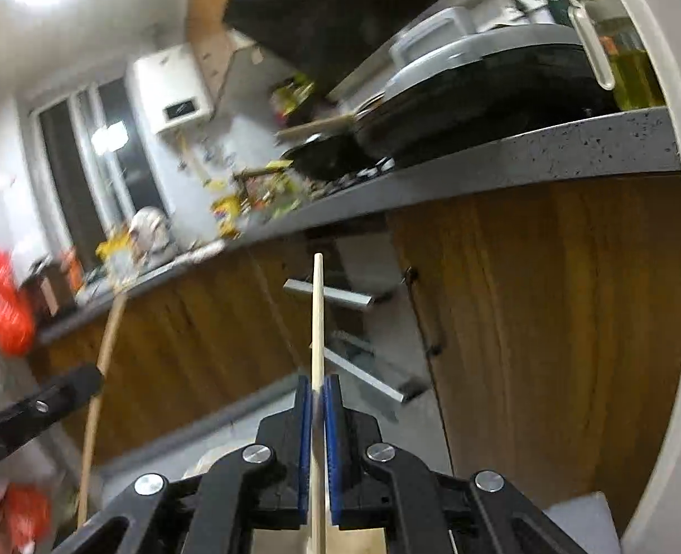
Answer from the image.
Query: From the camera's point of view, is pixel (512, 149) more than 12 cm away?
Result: Yes
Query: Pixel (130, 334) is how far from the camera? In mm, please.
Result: 1248 mm
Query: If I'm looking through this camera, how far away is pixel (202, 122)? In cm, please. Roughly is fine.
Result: 180 cm
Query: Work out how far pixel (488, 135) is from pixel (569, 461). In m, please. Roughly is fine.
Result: 0.40 m
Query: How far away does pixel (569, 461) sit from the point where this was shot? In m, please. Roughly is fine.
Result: 0.33 m
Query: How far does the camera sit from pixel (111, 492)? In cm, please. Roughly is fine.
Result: 109 cm
